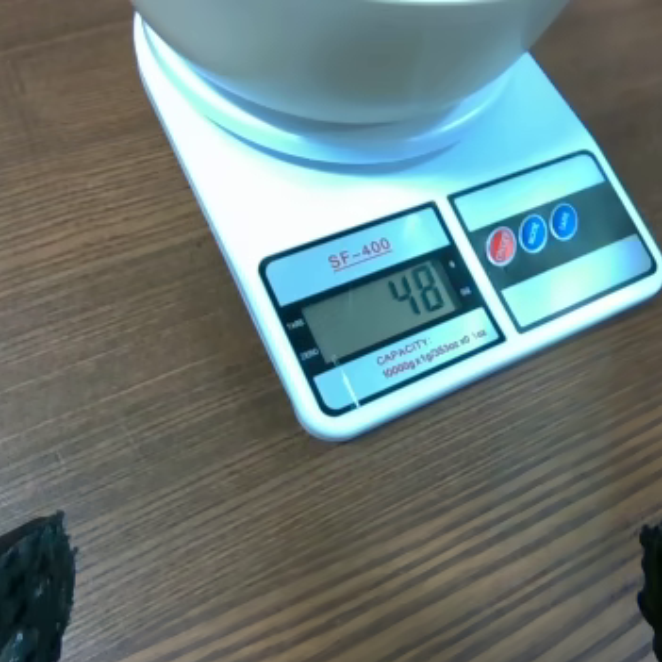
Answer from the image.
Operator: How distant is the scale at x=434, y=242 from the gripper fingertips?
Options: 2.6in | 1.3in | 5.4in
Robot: 5.4in
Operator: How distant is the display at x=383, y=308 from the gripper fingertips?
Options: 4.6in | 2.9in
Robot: 4.6in
